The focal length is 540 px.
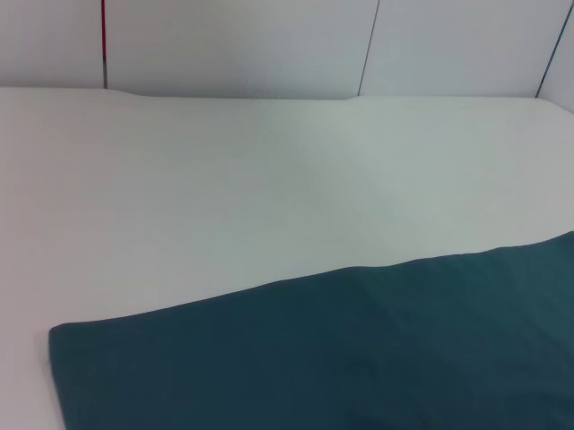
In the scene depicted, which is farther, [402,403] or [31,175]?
[31,175]

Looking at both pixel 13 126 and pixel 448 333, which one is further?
pixel 13 126

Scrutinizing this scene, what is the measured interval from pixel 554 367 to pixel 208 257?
0.290 meters

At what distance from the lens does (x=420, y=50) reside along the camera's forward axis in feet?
2.835

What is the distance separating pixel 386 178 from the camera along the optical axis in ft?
2.142

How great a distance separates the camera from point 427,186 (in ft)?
2.132

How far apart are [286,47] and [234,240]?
0.395 metres

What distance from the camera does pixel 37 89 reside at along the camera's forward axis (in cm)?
73.1

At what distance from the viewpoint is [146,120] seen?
70.1cm

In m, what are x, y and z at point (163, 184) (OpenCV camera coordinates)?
(-0.123, -0.036, 0.575)

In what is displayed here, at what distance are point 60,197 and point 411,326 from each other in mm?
347

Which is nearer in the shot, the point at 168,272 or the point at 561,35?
the point at 168,272

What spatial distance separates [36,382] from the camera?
35.1 centimetres

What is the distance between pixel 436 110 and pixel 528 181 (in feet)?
0.742

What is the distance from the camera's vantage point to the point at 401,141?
75.3 cm

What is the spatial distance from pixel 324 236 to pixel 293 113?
31.0 centimetres

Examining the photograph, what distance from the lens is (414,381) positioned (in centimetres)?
39.1

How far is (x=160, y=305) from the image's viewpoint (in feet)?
1.383

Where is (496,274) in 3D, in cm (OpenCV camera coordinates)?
(20.2, 5.3, 51.6)

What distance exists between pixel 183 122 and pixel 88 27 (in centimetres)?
16.6

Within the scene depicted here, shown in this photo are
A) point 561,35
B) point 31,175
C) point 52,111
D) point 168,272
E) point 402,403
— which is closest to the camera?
point 402,403

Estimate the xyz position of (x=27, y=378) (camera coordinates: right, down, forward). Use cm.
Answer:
(-16.2, 10.3, 35.3)

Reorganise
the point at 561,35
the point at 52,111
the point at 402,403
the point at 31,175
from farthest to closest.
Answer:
the point at 561,35 → the point at 52,111 → the point at 31,175 → the point at 402,403
